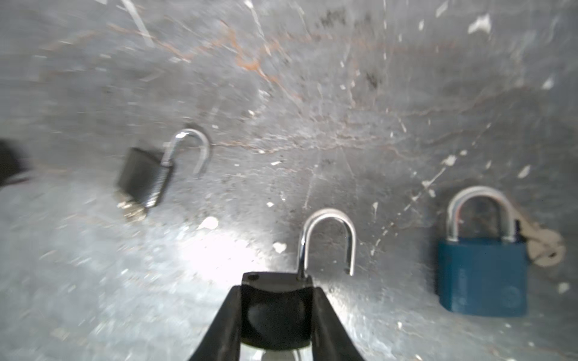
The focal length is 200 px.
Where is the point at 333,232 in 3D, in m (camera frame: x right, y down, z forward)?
(0.036, 0.031, 0.129)

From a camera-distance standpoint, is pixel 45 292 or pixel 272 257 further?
pixel 45 292

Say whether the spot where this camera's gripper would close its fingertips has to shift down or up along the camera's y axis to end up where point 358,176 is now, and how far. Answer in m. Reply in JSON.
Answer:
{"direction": "up", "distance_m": 0.053}

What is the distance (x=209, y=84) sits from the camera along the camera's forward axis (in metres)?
0.141

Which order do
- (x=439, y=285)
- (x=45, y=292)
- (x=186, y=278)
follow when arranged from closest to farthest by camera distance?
1. (x=439, y=285)
2. (x=186, y=278)
3. (x=45, y=292)

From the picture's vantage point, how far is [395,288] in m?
0.123

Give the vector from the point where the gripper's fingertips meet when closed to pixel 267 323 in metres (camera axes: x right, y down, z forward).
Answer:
(-0.002, 0.004, -0.013)

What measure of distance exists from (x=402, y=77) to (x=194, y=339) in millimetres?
214

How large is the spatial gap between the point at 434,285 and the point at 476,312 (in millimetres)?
19

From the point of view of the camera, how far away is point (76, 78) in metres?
0.159

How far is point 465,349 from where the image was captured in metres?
0.118

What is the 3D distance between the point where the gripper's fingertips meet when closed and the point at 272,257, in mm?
41

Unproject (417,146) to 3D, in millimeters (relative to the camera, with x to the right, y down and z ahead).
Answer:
(84, -19, 120)

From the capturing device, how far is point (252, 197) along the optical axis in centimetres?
13.7

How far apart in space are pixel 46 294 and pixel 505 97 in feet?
1.142

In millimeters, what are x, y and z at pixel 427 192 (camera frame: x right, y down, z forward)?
(90, 7, 120)

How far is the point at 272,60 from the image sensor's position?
133mm

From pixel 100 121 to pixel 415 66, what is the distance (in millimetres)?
221

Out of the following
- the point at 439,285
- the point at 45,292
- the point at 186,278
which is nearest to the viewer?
the point at 439,285

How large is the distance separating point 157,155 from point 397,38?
0.173 m

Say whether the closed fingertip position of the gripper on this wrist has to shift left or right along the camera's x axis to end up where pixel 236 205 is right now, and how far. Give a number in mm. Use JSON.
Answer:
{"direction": "left", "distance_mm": 26}

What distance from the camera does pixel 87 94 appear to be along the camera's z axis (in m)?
0.157

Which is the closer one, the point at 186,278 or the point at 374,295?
the point at 374,295

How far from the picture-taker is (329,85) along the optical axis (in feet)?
0.419

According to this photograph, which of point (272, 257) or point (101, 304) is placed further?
point (101, 304)

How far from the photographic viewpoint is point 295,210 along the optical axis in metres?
0.132

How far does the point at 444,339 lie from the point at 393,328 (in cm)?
2.8
